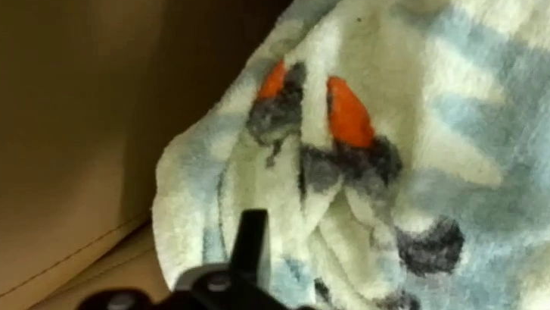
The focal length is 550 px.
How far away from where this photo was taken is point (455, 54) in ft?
0.55

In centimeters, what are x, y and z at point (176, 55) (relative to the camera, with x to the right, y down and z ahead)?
(-4.9, -5.0, 28.9)

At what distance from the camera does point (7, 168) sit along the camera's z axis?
221mm

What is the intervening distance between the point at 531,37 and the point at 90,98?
0.586 ft

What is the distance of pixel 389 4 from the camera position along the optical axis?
0.20 metres

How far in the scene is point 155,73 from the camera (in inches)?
10.87

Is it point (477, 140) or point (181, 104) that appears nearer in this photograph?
point (477, 140)

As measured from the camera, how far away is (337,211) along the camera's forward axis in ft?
0.65

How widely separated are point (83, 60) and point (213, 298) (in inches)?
6.66

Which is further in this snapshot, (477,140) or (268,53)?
(268,53)

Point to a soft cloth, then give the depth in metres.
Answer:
[536, 93], 0.160 metres

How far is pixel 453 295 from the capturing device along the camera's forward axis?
0.18 meters

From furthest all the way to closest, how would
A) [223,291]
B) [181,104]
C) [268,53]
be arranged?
1. [181,104]
2. [268,53]
3. [223,291]

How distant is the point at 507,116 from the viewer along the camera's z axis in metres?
0.17

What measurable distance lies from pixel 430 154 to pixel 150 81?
150 millimetres

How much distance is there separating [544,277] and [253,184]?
0.11 meters

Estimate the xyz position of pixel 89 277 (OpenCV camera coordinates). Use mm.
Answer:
(-88, 59, 272)

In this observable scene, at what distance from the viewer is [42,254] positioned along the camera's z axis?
226 millimetres
